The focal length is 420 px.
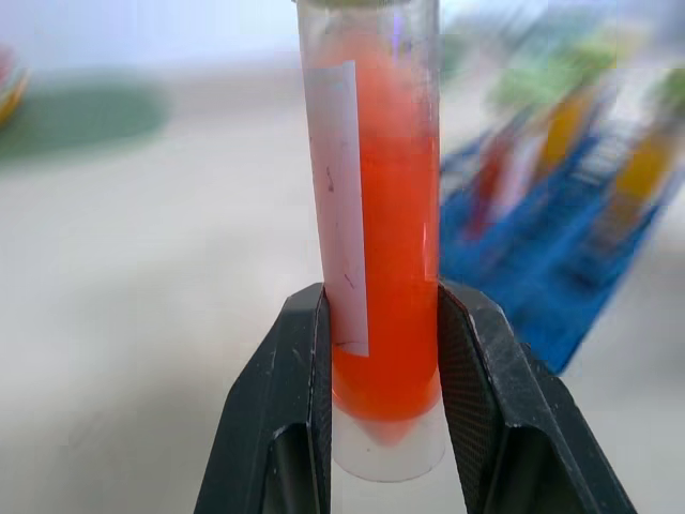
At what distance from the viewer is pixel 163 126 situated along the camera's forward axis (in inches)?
16.96

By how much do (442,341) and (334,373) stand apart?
25 millimetres

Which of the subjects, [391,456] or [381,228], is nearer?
[381,228]

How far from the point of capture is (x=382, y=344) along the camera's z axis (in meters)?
0.086

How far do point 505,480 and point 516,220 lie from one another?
0.675 ft

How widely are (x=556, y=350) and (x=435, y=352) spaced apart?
14.3cm

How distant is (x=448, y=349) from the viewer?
8.3cm

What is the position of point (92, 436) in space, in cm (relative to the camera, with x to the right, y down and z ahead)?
(-10.7, 7.5, 17.7)

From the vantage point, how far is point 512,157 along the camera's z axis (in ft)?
0.741

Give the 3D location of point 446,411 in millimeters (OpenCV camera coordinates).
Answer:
(21, 31, 85)

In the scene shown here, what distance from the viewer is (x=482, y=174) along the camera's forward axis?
0.244m

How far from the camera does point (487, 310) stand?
0.077 metres

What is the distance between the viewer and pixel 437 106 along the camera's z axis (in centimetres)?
7.9

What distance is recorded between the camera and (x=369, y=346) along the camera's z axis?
0.086 meters

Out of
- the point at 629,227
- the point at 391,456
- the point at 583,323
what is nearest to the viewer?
the point at 391,456

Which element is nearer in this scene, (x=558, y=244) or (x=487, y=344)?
(x=487, y=344)

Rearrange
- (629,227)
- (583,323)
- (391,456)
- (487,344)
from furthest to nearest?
1. (629,227)
2. (583,323)
3. (391,456)
4. (487,344)

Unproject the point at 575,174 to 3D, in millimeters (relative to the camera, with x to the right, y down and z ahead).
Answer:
(154, -58, 279)

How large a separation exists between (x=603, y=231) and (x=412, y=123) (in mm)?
214

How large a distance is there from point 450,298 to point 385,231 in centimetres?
2.0

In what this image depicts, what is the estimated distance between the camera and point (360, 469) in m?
0.102

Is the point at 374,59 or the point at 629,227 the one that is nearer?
the point at 374,59

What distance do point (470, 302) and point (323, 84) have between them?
48 millimetres
